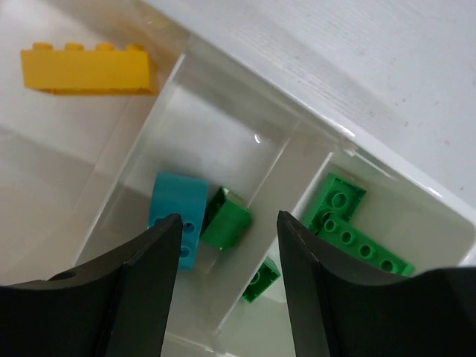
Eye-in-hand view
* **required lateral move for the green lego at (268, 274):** right
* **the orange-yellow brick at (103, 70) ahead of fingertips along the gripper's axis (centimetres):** 6
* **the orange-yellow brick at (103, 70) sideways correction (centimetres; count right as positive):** -7
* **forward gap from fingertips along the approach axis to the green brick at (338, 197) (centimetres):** 5
